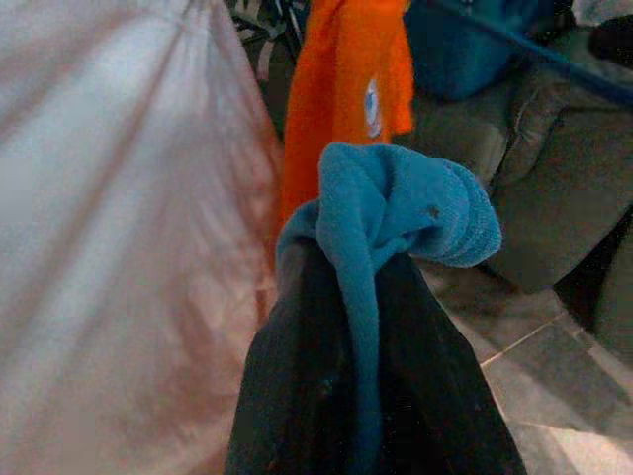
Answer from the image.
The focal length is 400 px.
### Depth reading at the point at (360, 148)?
The depth is 8.8 centimeters.

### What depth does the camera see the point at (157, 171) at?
I'd say 21.6 centimeters.

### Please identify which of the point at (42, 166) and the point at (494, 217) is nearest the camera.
It looks like the point at (494, 217) is nearer.

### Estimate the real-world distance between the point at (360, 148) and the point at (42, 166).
About 12.1 centimeters, straight-line.

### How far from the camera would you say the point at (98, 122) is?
Somewhere near 17.4 centimeters.

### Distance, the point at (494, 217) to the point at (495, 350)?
Roughly 85.7 centimeters in a straight line.

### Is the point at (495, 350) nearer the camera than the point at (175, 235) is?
No

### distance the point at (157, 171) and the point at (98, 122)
Approximately 4.6 centimeters.

